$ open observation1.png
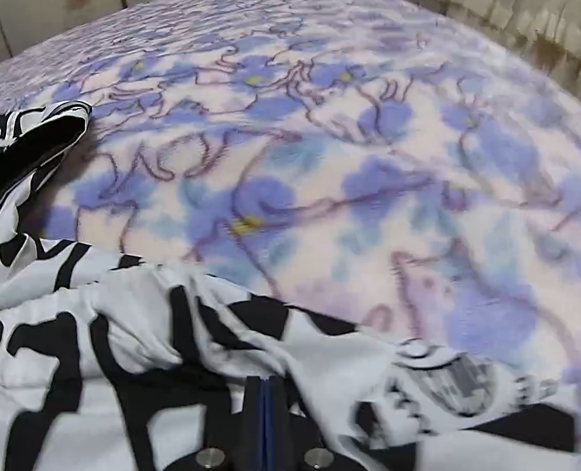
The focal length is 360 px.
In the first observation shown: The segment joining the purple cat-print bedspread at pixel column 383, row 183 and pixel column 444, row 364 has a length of 10cm.
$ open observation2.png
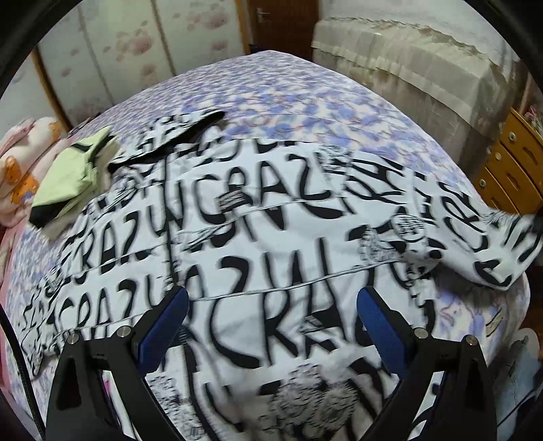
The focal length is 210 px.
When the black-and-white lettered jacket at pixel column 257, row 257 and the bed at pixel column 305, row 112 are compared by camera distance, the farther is the bed.
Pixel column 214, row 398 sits 14cm from the camera.
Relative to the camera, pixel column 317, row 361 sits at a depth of 17cm.
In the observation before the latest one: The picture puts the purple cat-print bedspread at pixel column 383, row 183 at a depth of 17cm.
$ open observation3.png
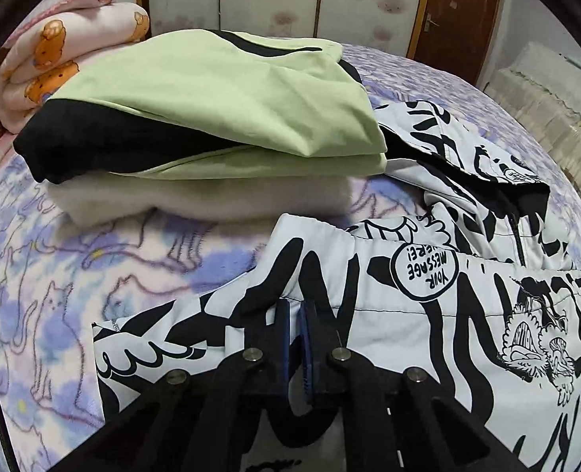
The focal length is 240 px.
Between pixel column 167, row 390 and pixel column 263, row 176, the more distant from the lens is pixel column 263, row 176.
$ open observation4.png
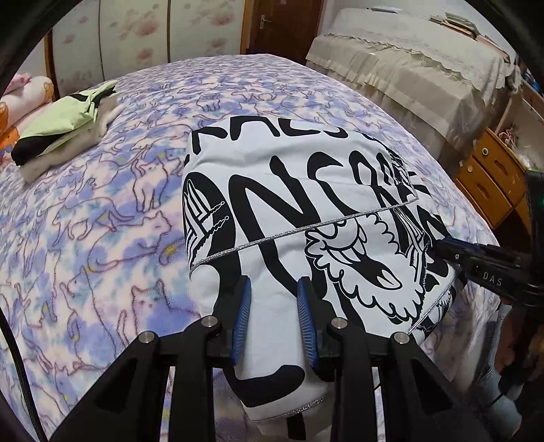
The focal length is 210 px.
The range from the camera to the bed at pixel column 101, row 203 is 21cm.
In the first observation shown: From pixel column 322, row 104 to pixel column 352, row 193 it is 10cm.
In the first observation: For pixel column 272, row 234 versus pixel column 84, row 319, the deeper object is pixel column 272, row 234.
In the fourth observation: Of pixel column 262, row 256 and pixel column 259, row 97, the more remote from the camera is pixel column 259, row 97.
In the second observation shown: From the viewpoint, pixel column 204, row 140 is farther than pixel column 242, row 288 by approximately 15cm.
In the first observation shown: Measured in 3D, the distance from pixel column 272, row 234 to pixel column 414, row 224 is 6cm.
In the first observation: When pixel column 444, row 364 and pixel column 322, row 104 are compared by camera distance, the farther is pixel column 322, row 104.
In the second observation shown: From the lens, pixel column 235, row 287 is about 21cm away.
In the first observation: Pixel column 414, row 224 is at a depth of 15cm.
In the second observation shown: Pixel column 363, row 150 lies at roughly 29cm from the camera.
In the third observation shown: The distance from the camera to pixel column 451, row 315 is 12cm.
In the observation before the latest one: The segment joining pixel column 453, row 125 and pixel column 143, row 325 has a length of 36cm.
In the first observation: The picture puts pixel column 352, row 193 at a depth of 17cm.
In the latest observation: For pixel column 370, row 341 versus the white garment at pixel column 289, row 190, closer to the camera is pixel column 370, row 341.
